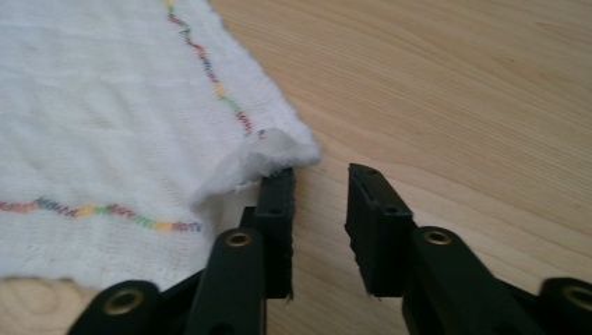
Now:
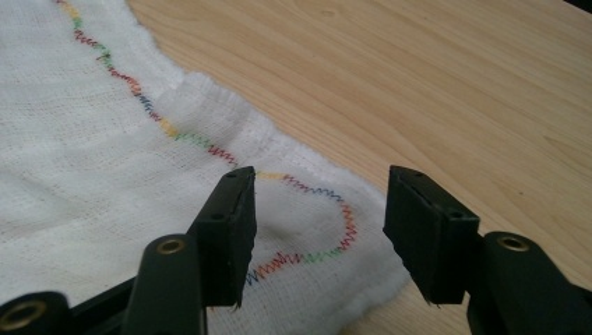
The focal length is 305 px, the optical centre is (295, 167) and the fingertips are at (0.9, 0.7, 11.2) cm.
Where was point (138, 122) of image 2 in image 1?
[199, 77]
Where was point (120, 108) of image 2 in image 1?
[189, 65]
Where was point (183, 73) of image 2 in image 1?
[237, 46]
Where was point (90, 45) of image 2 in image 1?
[177, 24]
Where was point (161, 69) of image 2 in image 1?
[222, 41]
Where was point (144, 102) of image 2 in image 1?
[206, 64]
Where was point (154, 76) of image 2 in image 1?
[216, 46]
